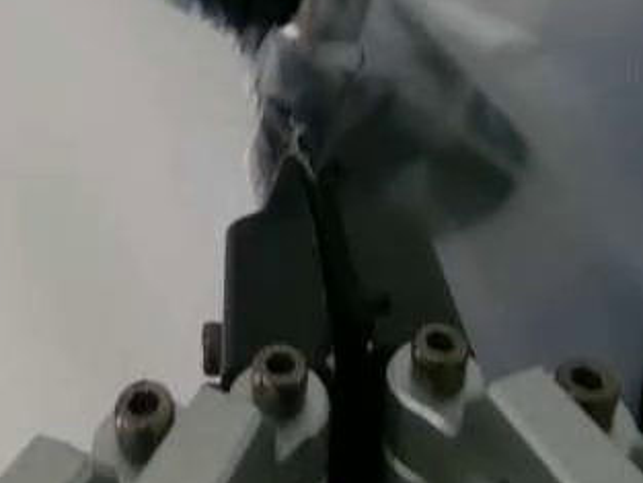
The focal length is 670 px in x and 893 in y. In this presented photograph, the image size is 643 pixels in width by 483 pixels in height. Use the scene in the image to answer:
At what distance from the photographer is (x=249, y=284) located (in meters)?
0.109

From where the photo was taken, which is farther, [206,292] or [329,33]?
[206,292]

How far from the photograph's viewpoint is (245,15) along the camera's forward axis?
16.6cm

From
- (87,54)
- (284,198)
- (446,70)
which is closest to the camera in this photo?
(284,198)

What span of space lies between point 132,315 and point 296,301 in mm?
266

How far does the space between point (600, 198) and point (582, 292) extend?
0.019 m

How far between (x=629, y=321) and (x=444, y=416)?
8.9 centimetres

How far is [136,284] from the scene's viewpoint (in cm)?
33.9

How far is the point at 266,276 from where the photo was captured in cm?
11.1

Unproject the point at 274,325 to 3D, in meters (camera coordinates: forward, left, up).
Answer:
(0.102, 0.007, -0.010)

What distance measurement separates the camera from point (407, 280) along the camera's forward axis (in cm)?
11.1

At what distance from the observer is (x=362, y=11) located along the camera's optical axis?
0.157 metres

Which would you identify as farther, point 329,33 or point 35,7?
point 35,7

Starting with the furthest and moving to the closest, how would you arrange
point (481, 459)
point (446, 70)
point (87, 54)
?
point (87, 54), point (446, 70), point (481, 459)

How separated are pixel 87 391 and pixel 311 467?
365 mm

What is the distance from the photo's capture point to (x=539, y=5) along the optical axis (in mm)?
155

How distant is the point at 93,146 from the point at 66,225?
2.28 inches

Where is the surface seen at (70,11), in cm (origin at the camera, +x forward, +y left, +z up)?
(29.5, 11.7, 8.0)

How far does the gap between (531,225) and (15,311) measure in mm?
381

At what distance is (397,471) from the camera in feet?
0.315

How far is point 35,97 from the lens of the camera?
1.102 feet

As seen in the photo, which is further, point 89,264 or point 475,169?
point 89,264

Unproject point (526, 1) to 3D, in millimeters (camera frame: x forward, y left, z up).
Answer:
(157, -47, 42)
